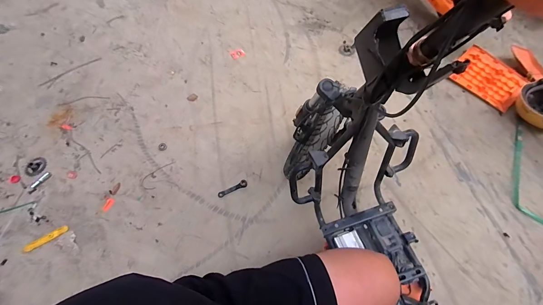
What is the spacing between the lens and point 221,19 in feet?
5.048

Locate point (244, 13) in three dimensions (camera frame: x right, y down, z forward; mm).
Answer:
(-157, -819, 1575)

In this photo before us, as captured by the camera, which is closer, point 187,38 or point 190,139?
point 190,139

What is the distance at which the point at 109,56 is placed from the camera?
4.571 feet

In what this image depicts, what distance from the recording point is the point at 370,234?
77.5 centimetres

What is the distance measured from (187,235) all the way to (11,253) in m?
0.615

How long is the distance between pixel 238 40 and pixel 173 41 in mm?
356

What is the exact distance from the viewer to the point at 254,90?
4.270ft

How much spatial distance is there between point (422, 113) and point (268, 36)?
2.910 ft

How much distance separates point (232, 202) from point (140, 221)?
0.354 m

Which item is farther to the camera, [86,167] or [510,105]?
[510,105]

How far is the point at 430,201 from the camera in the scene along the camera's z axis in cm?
107.2

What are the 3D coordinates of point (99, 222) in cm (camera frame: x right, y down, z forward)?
(-65.1, 26.6, 101.0)

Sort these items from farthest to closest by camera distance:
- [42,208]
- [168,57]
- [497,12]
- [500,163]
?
[168,57] > [500,163] > [42,208] > [497,12]

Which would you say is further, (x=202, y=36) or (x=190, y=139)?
(x=202, y=36)

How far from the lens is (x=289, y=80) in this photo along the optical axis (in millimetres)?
1345

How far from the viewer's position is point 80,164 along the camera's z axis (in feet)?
3.632

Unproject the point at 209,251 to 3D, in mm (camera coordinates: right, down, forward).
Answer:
(-228, 363, 981)

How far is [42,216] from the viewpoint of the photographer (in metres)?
1.008

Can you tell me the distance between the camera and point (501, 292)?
3.039ft

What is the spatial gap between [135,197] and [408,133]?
99.8 cm

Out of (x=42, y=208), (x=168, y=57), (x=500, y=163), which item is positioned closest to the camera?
(x=42, y=208)

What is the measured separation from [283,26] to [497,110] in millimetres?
1153
